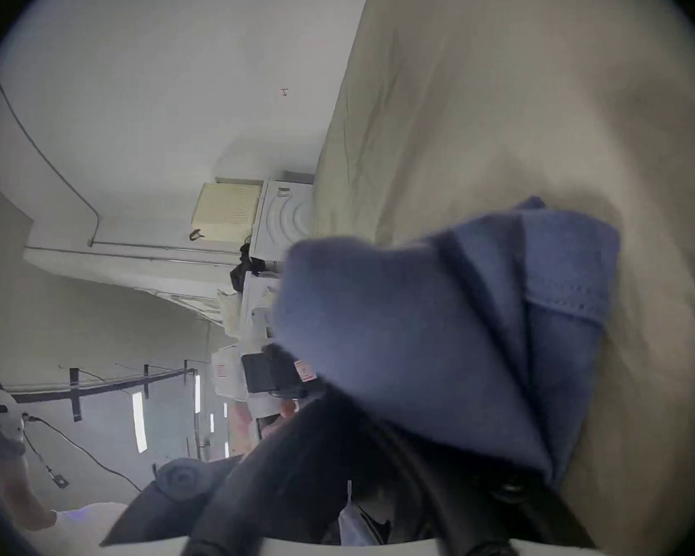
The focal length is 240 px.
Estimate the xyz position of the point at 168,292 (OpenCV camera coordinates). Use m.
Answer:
(-2.320, 0.188, 2.523)

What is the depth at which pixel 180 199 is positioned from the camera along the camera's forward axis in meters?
1.72

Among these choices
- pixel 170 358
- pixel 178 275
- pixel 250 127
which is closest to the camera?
pixel 250 127

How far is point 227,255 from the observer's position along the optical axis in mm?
2072

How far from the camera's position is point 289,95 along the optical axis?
0.93m

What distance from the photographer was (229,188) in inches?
58.89

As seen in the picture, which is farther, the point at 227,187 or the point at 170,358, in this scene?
the point at 170,358

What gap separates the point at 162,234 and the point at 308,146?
6.022ft

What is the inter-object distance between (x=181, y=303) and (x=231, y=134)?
3.10m

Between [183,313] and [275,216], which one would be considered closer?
[275,216]

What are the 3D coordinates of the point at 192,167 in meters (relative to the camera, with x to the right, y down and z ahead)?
(-1.128, -0.795, 1.371)

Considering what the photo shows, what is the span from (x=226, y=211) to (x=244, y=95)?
0.78m

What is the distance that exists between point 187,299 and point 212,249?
4.539ft

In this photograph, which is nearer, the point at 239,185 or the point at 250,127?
the point at 250,127

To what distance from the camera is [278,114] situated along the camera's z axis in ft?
3.43

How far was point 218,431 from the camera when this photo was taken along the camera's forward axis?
5.51m

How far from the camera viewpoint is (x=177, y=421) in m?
4.65

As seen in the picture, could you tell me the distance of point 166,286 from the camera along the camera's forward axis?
7.296 feet

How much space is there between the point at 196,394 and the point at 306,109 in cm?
760.1

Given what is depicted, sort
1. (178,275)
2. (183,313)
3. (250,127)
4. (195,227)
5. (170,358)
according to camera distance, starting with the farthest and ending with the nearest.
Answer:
(183,313) → (170,358) → (178,275) → (195,227) → (250,127)

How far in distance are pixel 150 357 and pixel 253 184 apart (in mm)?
6020

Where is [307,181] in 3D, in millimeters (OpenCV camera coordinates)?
(-295, -696, 1619)

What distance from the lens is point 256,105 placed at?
0.97 metres
